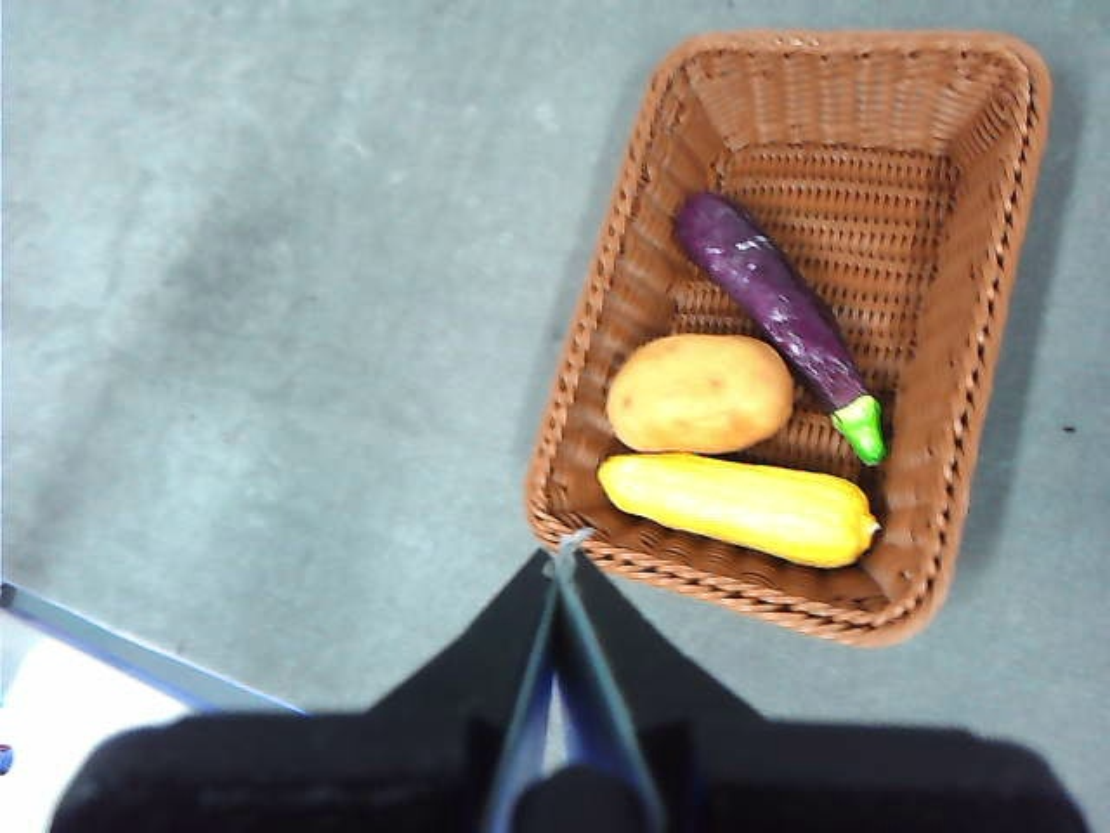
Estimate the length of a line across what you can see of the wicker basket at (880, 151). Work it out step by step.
Real size ≈ 19.6 cm
Opposite edges: (592, 268), (997, 354)
Apparent size = √((997 - 592)² + (354 - 268)²) = 414 px
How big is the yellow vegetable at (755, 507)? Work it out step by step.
Real size ≈ 13.3 cm
Opposite edges: (599, 476), (873, 531)
Apparent size = √((873 - 599)² + (531 - 476)²) = 279 px
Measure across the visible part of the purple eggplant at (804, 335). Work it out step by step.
Real size ≈ 15.5 cm
Opposite edges: (689, 199), (880, 425)
Apparent size = √((880 - 689)² + (425 - 199)²) = 296 px
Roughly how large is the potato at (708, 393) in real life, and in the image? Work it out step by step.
Real size ≈ 8.9 cm
Opposite edges: (609, 393), (793, 393)
Apparent size = 793 - 609 = 184 px
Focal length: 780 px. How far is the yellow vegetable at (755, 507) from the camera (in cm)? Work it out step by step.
Depth = focal length · real size / apparent size = 780 · 13.3 / 279 = 37.2 cm
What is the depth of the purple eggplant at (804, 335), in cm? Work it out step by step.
Depth = focal length · real size / apparent size = 780 · 15.5 / 296 = 40.8 cm
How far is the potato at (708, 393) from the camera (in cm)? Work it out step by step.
Depth = focal length · real size / apparent size = 780 · 8.9 / 184 = 37.7 cm
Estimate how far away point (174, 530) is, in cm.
54.2
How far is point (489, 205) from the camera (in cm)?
52.6
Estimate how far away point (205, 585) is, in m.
0.522
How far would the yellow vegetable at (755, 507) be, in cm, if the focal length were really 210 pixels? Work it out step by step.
Depth = focal length · real size / apparent size = 210 · 13.3 / 279 = 10.0 cm
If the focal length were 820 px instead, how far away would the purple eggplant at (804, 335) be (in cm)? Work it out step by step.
Depth = focal length · real size / apparent size = 820 · 15.5 / 296 = 42.9 cm
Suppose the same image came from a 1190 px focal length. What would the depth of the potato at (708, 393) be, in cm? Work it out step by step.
Depth = focal length · real size / apparent size = 1190 · 8.9 / 184 = 57.6 cm
